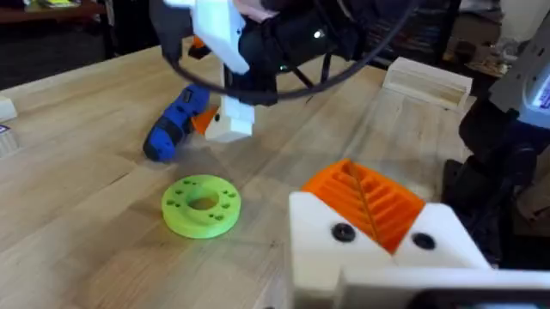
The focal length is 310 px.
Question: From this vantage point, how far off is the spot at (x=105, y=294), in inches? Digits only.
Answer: 11.0

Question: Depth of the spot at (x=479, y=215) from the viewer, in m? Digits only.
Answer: 0.401

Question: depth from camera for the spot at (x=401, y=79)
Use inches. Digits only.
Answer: 30.7

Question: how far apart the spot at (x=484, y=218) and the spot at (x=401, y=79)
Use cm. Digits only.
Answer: 47.0

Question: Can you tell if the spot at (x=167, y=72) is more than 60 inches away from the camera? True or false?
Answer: False.

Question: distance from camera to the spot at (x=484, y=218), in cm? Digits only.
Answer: 40.0

